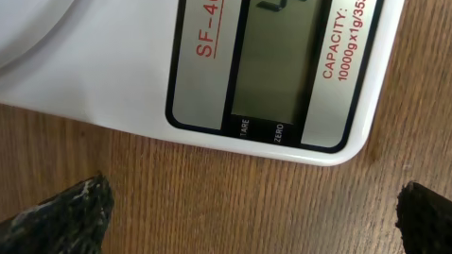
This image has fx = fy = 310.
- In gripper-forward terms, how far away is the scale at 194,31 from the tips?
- 0.6in in the pointing direction.
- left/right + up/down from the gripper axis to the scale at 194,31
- It's 0.7in left and 1.9in up.
